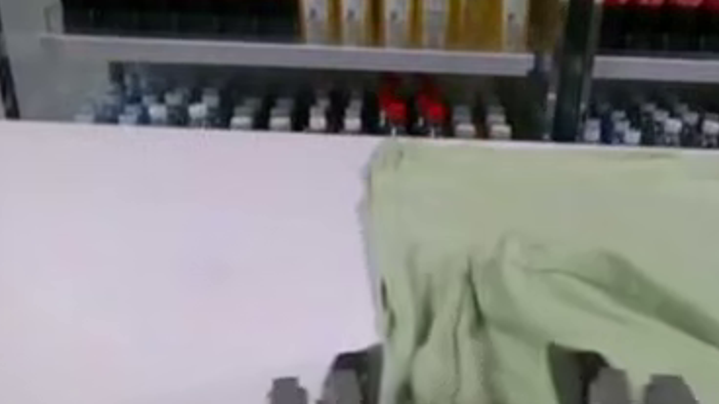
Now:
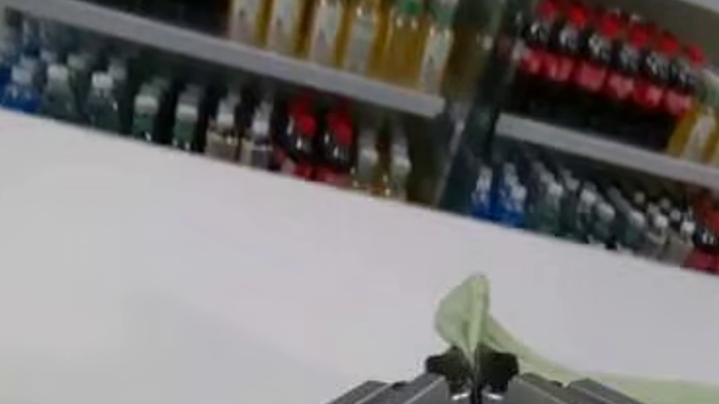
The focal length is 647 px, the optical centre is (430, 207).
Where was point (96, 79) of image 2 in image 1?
[192, 109]
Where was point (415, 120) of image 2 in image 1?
[507, 84]
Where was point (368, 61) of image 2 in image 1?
[446, 32]
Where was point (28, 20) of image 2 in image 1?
[129, 73]
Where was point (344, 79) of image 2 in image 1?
[425, 56]
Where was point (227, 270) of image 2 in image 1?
[307, 237]
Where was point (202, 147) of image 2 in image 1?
hidden
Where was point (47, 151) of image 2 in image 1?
[122, 157]
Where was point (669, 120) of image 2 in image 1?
out of view
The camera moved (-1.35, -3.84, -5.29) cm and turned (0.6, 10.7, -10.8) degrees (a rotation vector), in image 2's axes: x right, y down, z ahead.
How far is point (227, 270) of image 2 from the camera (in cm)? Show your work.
In image 1: (307, 237)
Lens distortion: small
With the camera's turn undone = (307, 237) rotated by (-0.6, -10.7, 10.8) degrees = (172, 209)
Shift in y = 209 - 270 = -61 px
Pixels from centre = 209 - 207 = 2 px
Depth = (focal length × move down - pixels from centre × move ahead) / shift = (647 × (-3.84) - 2 × (-5.29)) / (-61) = (-2484.48 - (-10.58)) / (-61) = -2473.9 / (-61) = 40.6 cm
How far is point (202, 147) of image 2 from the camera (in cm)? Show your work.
In image 1: hidden, so can't triangulate
Estimated depth ≈ 129.0 cm
